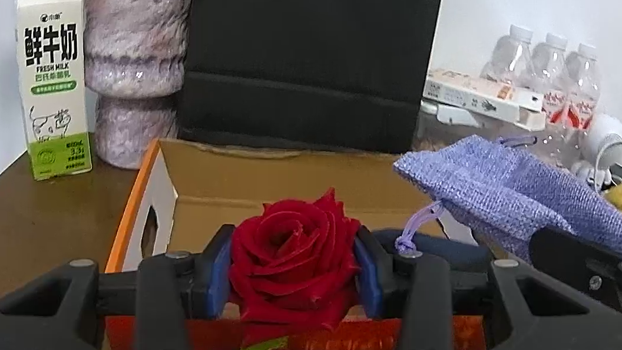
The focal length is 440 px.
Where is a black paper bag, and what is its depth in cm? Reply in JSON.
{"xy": [316, 18], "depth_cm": 43.6}
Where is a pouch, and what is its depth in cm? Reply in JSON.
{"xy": [522, 201], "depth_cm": 15.6}
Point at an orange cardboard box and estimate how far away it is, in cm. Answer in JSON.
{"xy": [145, 201], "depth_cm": 33.4}
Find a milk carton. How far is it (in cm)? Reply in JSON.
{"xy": [53, 71], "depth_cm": 40.9}
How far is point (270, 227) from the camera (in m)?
0.14
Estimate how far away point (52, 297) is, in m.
0.08
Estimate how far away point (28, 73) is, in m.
0.39
